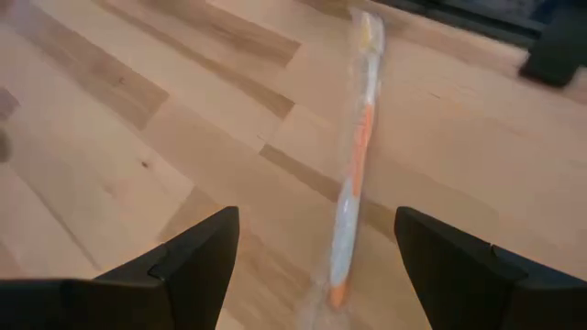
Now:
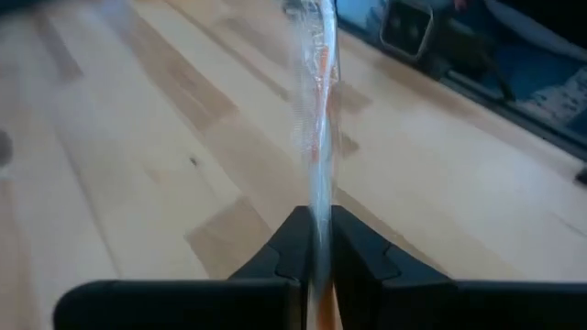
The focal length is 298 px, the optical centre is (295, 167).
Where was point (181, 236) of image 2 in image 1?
[152, 239]
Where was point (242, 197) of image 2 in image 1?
[195, 188]
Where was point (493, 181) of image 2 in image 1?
[434, 102]
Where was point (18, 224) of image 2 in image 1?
[17, 266]
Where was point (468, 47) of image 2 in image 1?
out of view
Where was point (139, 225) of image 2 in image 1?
[115, 239]
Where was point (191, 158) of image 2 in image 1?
[142, 161]
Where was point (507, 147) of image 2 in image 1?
[446, 57]
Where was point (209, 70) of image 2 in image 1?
[132, 58]
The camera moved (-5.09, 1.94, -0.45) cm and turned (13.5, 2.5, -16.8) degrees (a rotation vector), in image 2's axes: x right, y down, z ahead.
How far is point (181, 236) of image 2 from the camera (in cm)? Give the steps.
Match in image 1: (152, 239)
Lens distortion: small
Without the rotation = (152, 239) rotated by (-13.5, -2.5, 16.8) degrees = (97, 268)
Shift in x = 97 − 181 = -84 px
Pixels from centre = 97 − 295 = -198 px
Depth = (focal length × move right − pixels from centre × move ahead) / shift = (298 × (-5.09) − (-198) × (-0.45)) / (-84) = (-1516.82 − 89.1) / (-84) = -1605.92 / (-84) = 19.1 cm
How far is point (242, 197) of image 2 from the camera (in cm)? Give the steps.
Match in image 1: (195, 188)
Lens distortion: small
Without the rotation = (195, 188) rotated by (-13.5, -2.5, 16.8) degrees = (164, 227)
Shift in x = 164 − 242 = -78 px
Pixels from centre = 164 − 295 = -131 px
Depth = (focal length × move right − pixels from centre × move ahead) / shift = (298 × (-5.09) − (-131) × (-0.45)) / (-78) = (-1516.82 − 58.95) / (-78) = -1575.77 / (-78) = 20.2 cm
